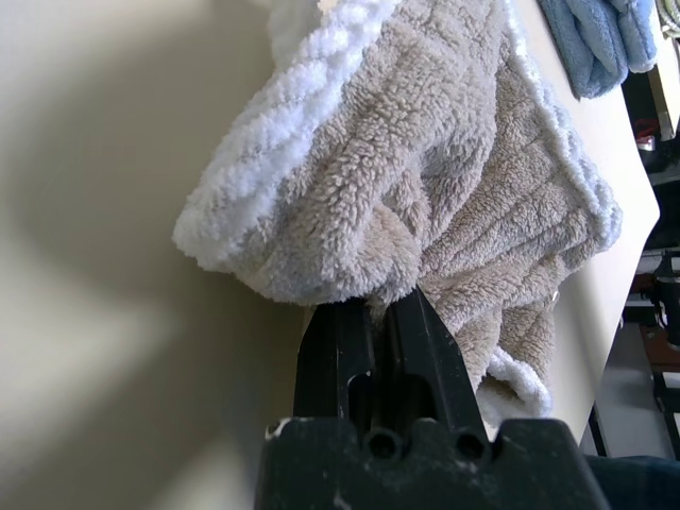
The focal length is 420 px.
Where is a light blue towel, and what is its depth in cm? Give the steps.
Pixel: (602, 36)
Endpoints: (559, 48), (655, 48)
Apparent size = 655 - 559 = 96 px
Real size ~ 7.0 cm
Depth = focal length * real size / apparent size = 420 * 7.0 / 96 = 30.6 cm
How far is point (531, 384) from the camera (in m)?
0.126
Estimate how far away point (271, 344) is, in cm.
11.3
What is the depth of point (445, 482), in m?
0.058
